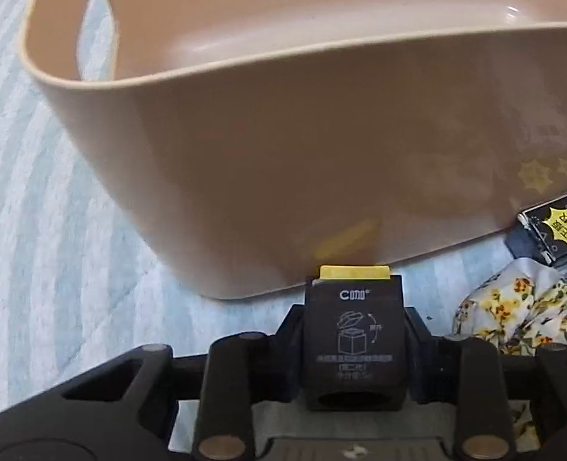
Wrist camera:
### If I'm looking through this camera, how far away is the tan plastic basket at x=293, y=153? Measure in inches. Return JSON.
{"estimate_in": 3.7}

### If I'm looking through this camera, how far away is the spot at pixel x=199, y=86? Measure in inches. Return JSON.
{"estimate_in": 2.8}

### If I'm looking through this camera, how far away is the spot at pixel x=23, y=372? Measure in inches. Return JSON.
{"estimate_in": 5.9}

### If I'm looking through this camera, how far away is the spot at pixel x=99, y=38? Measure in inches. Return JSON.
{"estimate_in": 10.1}

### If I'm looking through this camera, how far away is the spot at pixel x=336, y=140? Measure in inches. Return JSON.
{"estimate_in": 3.6}

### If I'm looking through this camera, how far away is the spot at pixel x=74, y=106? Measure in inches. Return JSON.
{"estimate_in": 3.0}

